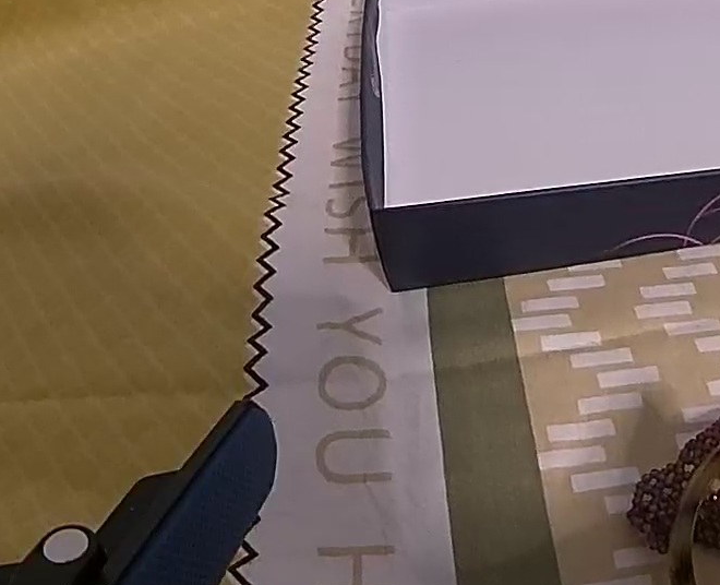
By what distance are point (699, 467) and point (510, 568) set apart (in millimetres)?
48

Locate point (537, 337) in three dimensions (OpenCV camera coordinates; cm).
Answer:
(4.8, 1.3, 17.7)

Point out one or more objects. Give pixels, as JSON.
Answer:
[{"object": "dark purple beaded bracelet", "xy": [716, 501]}]

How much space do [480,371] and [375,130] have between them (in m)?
0.088

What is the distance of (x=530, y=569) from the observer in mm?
137

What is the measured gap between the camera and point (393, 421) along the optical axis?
17.0 centimetres

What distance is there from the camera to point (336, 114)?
26.2cm

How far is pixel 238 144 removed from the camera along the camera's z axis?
0.260m

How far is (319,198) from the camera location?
0.230 metres

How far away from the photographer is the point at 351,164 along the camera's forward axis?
239 mm

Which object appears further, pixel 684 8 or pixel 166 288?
pixel 684 8

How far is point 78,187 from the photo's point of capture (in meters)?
0.261

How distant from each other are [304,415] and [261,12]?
24.5 cm

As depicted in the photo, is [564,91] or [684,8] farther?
[684,8]

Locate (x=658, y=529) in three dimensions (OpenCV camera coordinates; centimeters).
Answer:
(6.4, 5.5, 13.3)

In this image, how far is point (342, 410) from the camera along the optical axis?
17.4 cm

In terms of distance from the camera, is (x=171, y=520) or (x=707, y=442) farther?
(x=707, y=442)

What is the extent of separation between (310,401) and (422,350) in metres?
0.034
